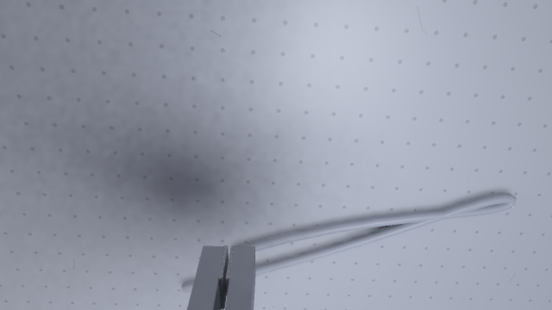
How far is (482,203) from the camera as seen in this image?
177mm

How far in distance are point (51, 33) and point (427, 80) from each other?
0.16 meters

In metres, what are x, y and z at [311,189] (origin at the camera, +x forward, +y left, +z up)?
(0.176, -0.018, -0.017)

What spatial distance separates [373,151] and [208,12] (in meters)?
0.10

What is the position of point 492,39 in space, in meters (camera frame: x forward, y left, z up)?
(0.147, -0.090, 0.048)

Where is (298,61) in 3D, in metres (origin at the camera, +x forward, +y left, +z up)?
(0.149, -0.010, 0.040)

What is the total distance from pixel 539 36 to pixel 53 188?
230mm

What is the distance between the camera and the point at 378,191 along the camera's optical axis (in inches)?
7.02

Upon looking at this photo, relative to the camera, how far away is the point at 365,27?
14.3 centimetres

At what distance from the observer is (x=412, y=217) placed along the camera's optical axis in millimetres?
180

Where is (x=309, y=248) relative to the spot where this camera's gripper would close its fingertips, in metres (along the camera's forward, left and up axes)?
(0.057, -0.036, -0.010)

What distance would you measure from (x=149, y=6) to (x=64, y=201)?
106 millimetres

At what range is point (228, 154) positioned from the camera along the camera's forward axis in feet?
0.55

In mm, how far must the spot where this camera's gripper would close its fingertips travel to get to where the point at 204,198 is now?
49

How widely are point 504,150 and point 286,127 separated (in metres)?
0.11

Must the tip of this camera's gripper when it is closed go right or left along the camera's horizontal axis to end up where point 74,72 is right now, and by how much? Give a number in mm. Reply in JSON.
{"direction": "left", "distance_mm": 67}

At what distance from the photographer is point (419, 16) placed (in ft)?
0.47

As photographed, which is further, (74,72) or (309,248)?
(309,248)

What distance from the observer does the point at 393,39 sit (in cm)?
14.6

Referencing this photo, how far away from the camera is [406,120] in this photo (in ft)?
0.53

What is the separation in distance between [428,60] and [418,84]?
1.1 centimetres

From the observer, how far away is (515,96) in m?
0.16

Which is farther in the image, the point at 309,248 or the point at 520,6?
the point at 309,248

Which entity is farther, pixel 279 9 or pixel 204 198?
pixel 204 198
